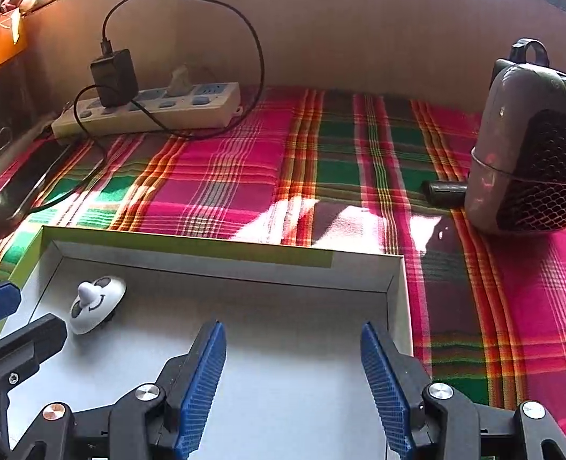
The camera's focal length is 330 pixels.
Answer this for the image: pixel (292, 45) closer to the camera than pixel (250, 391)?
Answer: no
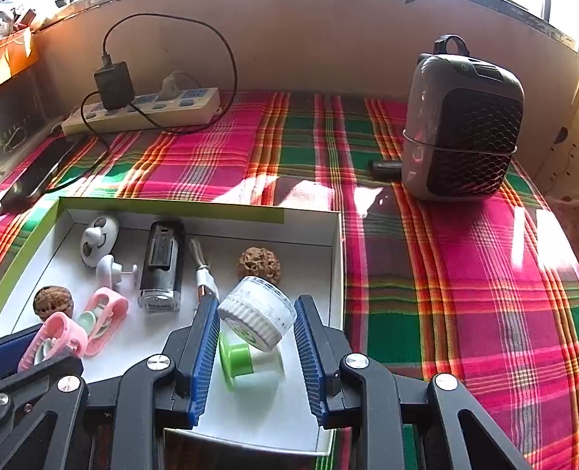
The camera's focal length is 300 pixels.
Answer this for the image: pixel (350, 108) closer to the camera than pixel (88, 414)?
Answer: no
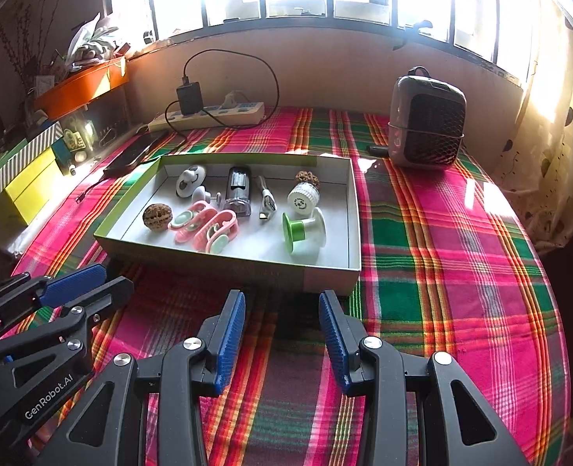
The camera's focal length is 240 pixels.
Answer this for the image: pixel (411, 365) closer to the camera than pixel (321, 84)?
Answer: yes
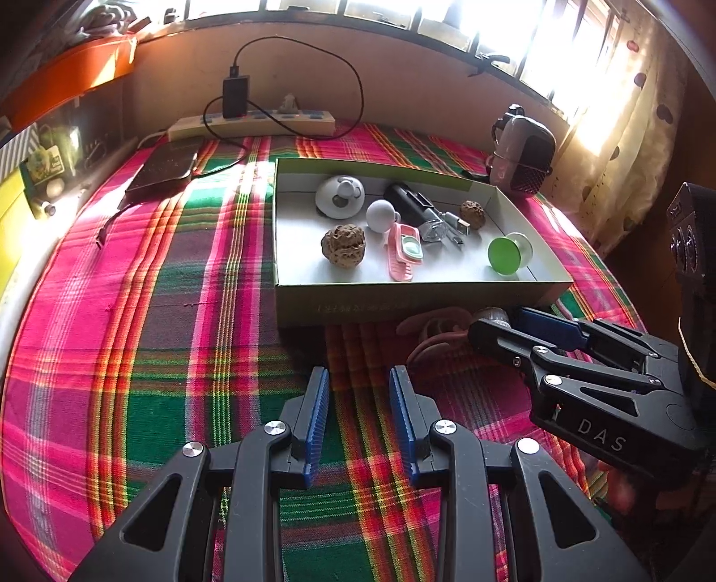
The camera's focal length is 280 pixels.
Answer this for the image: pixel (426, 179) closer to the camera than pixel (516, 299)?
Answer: no
